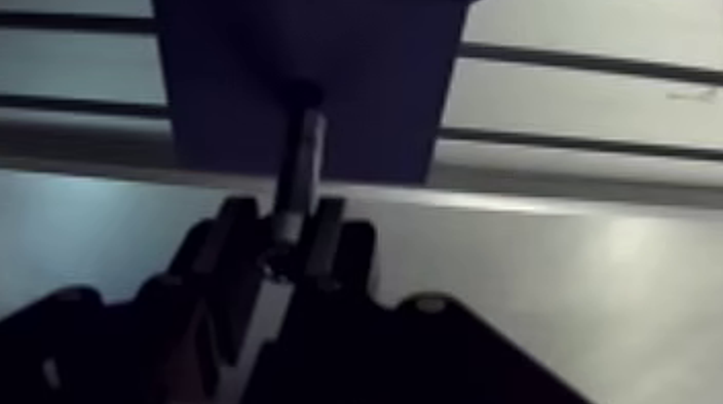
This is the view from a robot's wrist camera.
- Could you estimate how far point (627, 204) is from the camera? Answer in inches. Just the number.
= 13.7
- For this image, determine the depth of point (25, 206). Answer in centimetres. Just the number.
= 36.4
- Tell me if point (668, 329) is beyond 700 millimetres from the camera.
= no
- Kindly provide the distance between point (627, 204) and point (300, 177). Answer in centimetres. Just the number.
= 21.3
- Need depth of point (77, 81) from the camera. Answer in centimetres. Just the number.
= 30.4
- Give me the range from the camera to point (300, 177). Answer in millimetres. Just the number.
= 183
